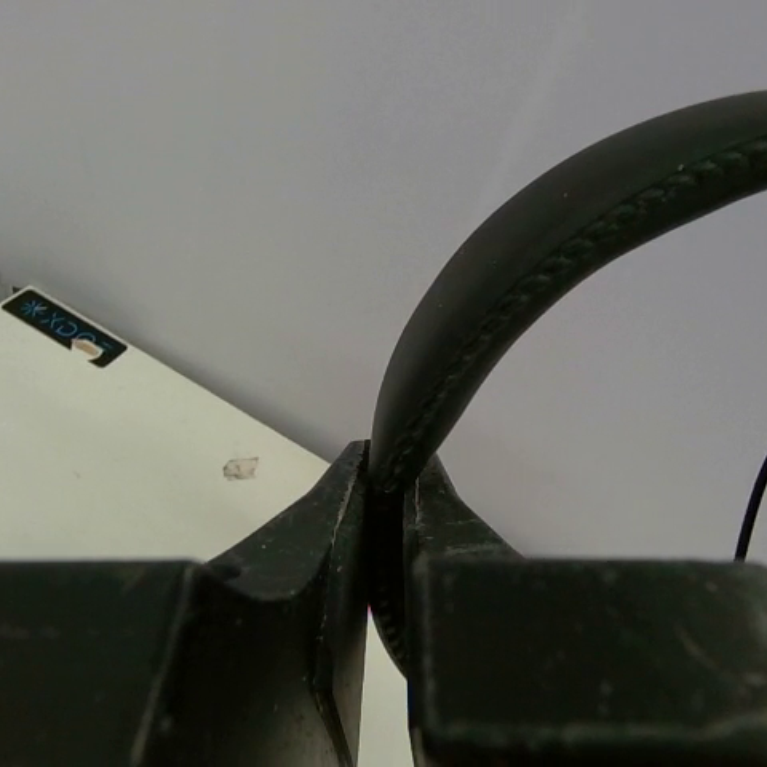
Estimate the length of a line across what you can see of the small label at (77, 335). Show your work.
Actual span ~ 11.1 cm
Endpoints: (14, 297), (116, 358)
Span in the image = sqrt((116 - 14)**2 + (358 - 297)**2) = 119 px
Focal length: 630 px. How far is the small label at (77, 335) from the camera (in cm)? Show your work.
Depth = focal length * actual span / span in the image = 630 * 11.1 / 119 = 58.8 cm
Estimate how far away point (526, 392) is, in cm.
44.2
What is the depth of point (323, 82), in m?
0.36
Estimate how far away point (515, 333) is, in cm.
9.7
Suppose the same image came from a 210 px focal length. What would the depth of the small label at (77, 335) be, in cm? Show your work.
Depth = focal length * actual span / span in the image = 210 * 11.1 / 119 = 19.6 cm
